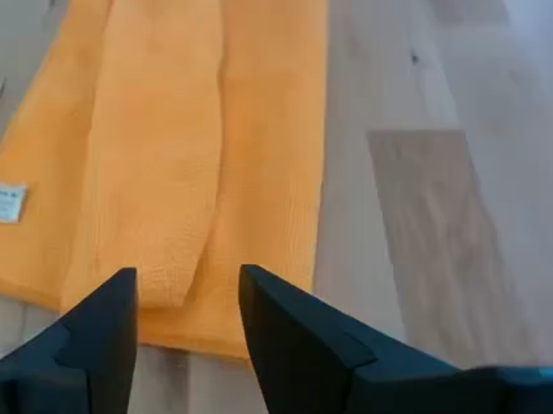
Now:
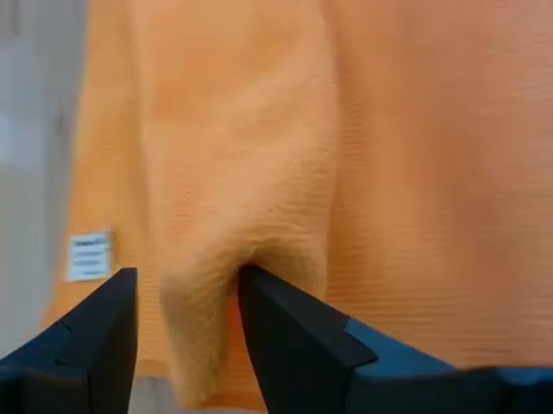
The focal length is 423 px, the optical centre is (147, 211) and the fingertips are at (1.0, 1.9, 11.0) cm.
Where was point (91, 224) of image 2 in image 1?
[11, 179]
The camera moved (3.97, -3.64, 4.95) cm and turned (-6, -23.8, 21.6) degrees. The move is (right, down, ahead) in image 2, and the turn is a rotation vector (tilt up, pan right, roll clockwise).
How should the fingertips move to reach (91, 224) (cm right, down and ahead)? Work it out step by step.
Match in image 1: (11, 179)
Lens distortion: small
With the camera's turn undone = (11, 179) rotated by (6, 23.8, -21.6) degrees = (177, 155)
Parallax in x = 177 − 91 = 86 px
Pixels from centre = 177 − 147 = 30 px
Depth = (focal length × move right − pixels from centre × move ahead) ÷ parallax = (423 × 3.97 − 30 × 4.95) ÷ 86 = (1679.31 − 148.5) ÷ 86 = 1530.81 ÷ 86 = 17.8 cm
Right of the camera = (x − centre x) × depth ÷ focal length = (91 − 147) × 17.8 ÷ 423 = -2.4 cm
Down from the camera = (y − centre y) × depth ÷ focal length = (224 − 211) × 17.8 ÷ 423 = 0.5 cm
Offset = (right, down, depth) − fingertips = (-2.4, 0.5, 17.8) − (1.0, 1.9, 11.0) = (-3.4, -1.4, 6.8) cm
Would closing now pinch that exact spot? no
